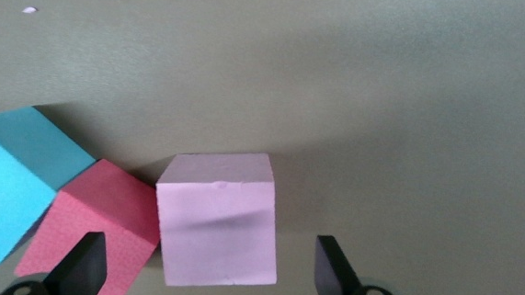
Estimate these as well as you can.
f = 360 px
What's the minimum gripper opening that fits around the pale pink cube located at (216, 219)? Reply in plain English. That'd be about 6.2 cm.
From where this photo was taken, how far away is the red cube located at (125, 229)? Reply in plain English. Around 19.4 cm.
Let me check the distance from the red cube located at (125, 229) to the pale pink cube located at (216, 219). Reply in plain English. Estimated: 5.0 cm.
